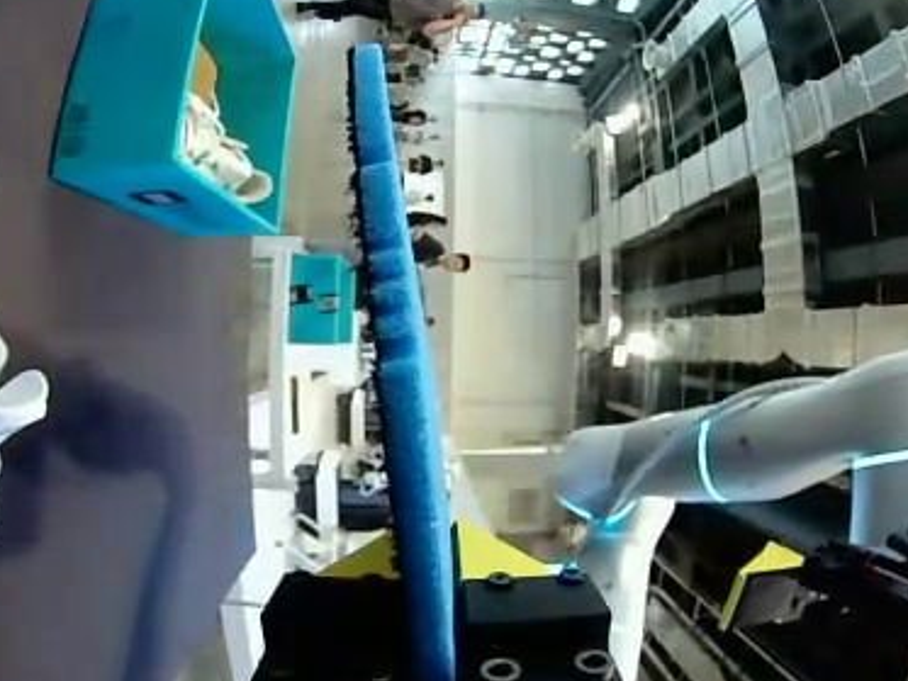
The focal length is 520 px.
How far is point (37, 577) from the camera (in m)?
0.310
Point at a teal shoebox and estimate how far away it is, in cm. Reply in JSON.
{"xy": [322, 290], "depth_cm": 157.2}
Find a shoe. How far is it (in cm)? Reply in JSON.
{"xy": [210, 144], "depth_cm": 52.3}
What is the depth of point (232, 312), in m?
0.903
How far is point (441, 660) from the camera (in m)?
0.073
